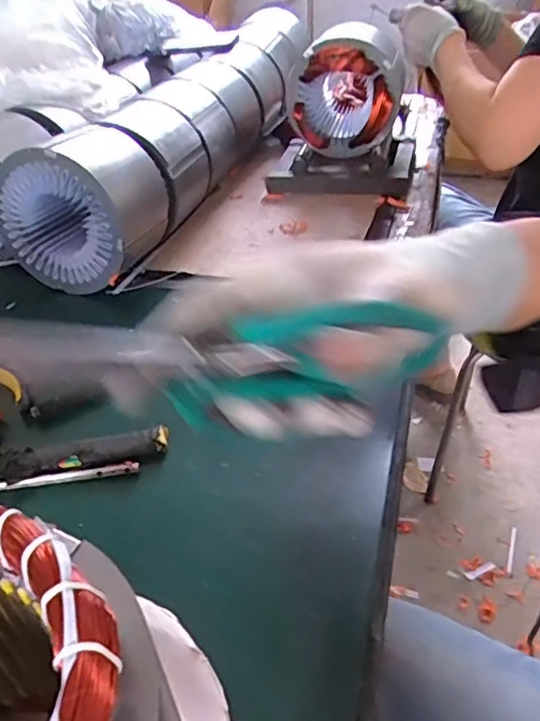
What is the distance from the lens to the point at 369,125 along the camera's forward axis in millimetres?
842

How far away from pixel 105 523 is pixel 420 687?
1.132ft

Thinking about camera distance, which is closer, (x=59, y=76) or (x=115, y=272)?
(x=115, y=272)

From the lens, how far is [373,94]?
795 millimetres

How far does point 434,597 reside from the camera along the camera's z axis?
1.152 metres

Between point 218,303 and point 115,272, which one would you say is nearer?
point 218,303

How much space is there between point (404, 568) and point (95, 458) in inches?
36.44

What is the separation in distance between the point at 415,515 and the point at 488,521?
0.164 m

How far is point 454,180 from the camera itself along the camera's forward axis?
1138 millimetres

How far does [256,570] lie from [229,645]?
0.154 ft

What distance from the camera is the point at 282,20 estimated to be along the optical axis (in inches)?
45.09

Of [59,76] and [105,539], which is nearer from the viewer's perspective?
[105,539]

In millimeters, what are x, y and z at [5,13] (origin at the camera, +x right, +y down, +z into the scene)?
(-370, -486, 797)

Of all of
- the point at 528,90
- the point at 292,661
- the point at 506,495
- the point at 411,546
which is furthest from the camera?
the point at 506,495

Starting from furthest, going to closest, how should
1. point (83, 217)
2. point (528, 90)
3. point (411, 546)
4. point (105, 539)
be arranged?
point (411, 546)
point (528, 90)
point (83, 217)
point (105, 539)

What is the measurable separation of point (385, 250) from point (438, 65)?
88.8cm

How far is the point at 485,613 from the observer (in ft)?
3.702

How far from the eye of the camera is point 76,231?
1.976 ft

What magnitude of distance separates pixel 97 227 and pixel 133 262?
11.5 cm

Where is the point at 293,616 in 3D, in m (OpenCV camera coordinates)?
(0.013, 0.148, 0.340)

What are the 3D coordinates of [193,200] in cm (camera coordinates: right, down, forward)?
(-10.5, -21.7, 78.2)

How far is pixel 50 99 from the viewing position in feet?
2.490

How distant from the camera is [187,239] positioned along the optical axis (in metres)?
0.809
